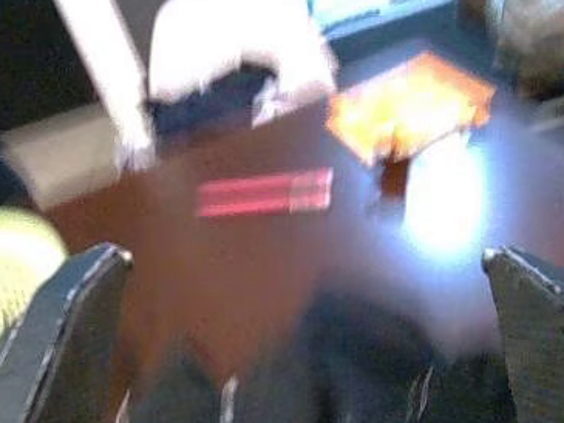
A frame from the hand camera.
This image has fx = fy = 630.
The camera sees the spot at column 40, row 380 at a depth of 72 mm.
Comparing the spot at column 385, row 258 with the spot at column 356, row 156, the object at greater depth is the spot at column 356, row 156.
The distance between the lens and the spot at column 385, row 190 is 605 mm.
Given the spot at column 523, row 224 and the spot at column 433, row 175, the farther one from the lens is the spot at column 433, row 175.
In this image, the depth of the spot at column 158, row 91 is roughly 1126 mm.
